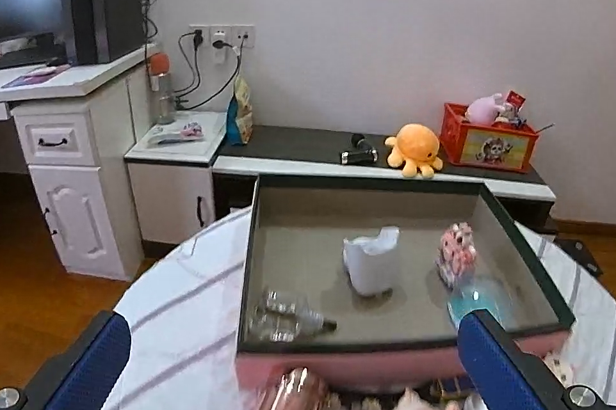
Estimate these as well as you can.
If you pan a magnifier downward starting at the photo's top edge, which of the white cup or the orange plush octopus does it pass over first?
the orange plush octopus
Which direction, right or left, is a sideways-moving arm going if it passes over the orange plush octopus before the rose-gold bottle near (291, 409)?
left
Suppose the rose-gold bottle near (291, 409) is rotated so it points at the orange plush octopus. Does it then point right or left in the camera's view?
right
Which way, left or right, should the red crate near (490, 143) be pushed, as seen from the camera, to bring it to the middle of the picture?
left
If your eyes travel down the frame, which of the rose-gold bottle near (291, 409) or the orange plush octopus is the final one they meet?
the rose-gold bottle
